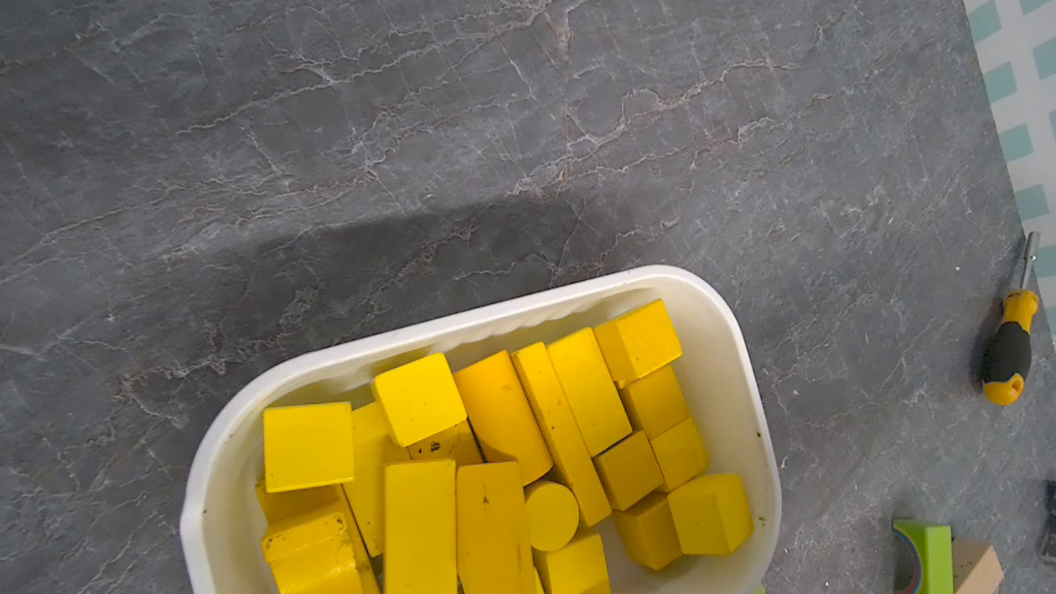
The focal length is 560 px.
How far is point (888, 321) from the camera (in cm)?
44.8
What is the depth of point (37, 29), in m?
0.23
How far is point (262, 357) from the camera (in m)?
0.25
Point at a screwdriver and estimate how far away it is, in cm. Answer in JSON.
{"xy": [1005, 366], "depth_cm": 47.7}
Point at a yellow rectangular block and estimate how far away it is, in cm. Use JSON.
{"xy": [418, 485], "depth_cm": 24.7}
